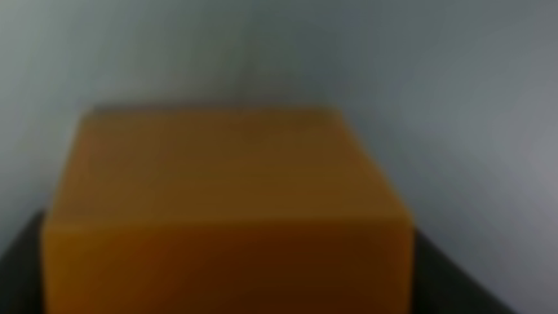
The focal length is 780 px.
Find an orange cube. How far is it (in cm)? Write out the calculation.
Location: (209, 234)
Endpoints: (43, 233), (412, 233)
Apparent size = 412 - 43 = 369 px
Actual size ≈ 4.5 cm
Distance from the camera = focal length * actual size / apparent size = 780 * 4.5 / 369 = 9.5 cm
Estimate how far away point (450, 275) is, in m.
0.105
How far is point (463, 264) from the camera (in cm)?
14.6
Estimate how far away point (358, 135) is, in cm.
13.8
